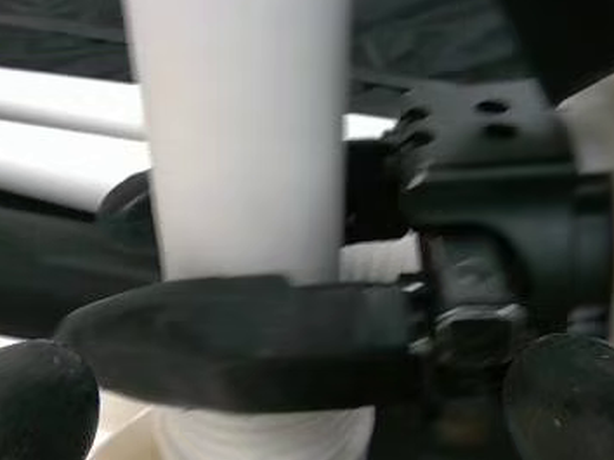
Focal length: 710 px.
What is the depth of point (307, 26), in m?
0.111
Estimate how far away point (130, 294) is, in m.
0.126
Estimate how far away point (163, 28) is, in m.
0.112
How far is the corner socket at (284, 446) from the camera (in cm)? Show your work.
Physical span ≈ 4.8 cm
Edge pixels: (158, 445), (364, 447)
Span in the image = √((364 − 158)² + (447 − 445)²) = 206 px
Distance = focal length × physical span / span in the image = 710 × 4.8 / 206 = 16.5 cm
